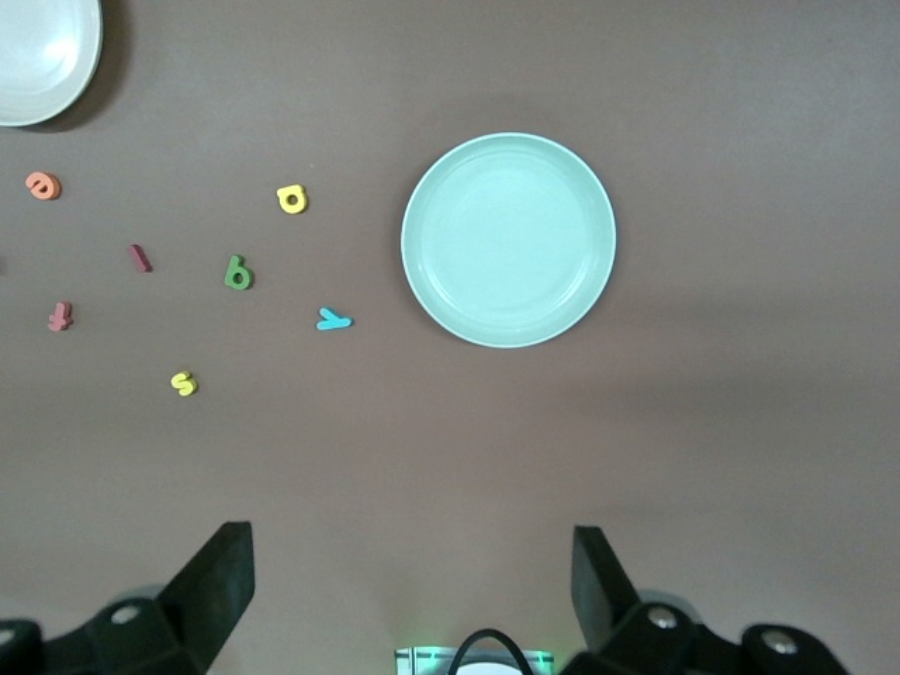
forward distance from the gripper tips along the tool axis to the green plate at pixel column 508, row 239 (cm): 37.6
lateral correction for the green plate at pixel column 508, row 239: right
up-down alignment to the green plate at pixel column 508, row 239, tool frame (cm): up: 11.3
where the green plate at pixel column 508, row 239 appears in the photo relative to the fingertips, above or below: above
